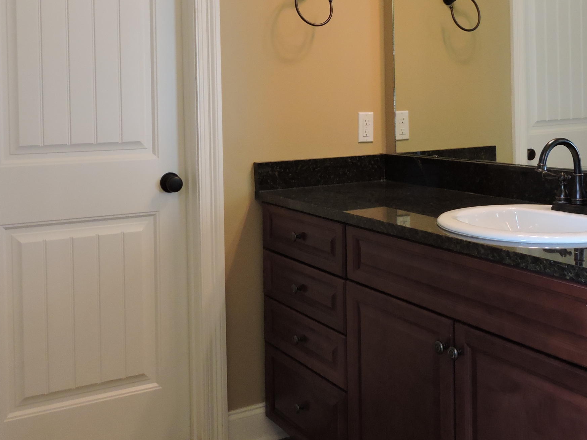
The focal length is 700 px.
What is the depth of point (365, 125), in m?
2.671
